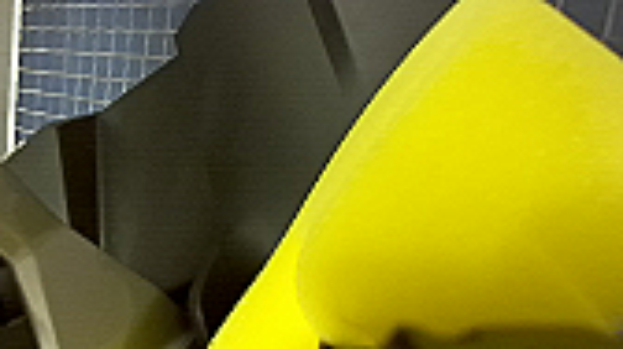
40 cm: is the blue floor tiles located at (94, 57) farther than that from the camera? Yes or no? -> Yes
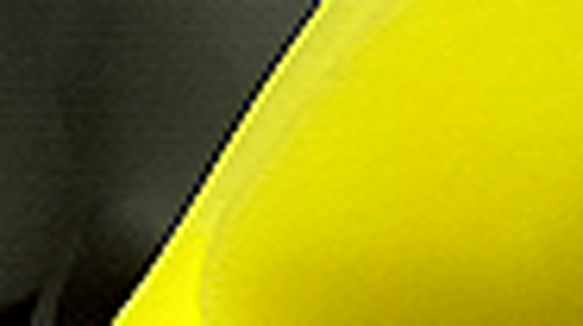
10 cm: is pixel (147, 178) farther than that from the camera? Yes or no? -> Yes
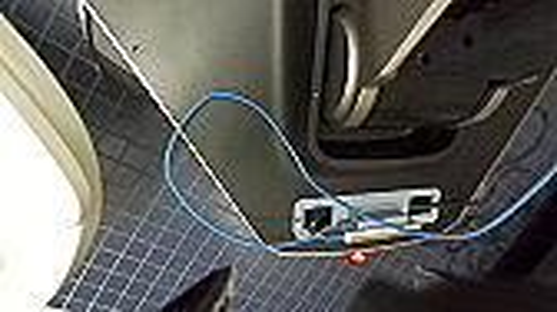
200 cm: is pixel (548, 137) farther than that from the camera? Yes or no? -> No
